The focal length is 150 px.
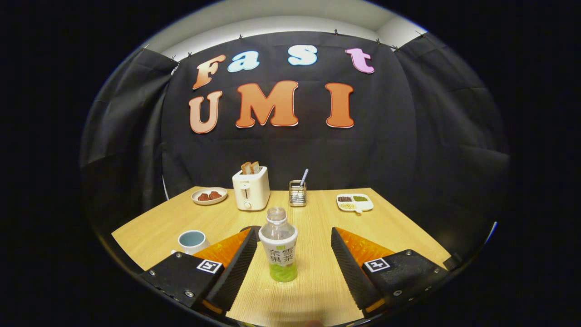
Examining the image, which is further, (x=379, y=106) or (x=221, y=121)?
(x=221, y=121)

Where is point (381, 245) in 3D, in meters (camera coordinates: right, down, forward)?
(0.235, 0.235, 0.301)

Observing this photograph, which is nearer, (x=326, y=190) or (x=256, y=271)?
(x=256, y=271)

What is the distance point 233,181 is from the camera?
0.525 metres

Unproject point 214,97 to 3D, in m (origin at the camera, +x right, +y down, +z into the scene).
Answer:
(-0.518, -0.533, 0.754)

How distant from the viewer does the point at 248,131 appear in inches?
30.05

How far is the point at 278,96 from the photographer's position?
0.700 meters

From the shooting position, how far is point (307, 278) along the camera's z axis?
22.8 cm

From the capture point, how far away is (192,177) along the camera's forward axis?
2.939ft

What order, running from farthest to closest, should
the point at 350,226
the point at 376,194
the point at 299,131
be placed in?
the point at 299,131, the point at 376,194, the point at 350,226

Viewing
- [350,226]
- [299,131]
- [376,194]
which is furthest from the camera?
[299,131]

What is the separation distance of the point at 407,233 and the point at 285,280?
37.6 cm

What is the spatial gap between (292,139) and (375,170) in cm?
48.4

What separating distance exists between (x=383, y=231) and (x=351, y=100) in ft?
2.320

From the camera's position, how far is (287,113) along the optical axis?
71.7cm

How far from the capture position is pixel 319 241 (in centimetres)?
36.1

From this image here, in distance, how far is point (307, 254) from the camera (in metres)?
0.311

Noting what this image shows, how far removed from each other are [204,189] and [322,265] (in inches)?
28.69

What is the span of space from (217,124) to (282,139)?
432 millimetres

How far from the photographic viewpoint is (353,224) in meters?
0.426

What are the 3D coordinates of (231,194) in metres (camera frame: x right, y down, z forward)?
(-0.324, 0.149, 0.710)

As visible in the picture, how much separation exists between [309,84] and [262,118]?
0.338 metres
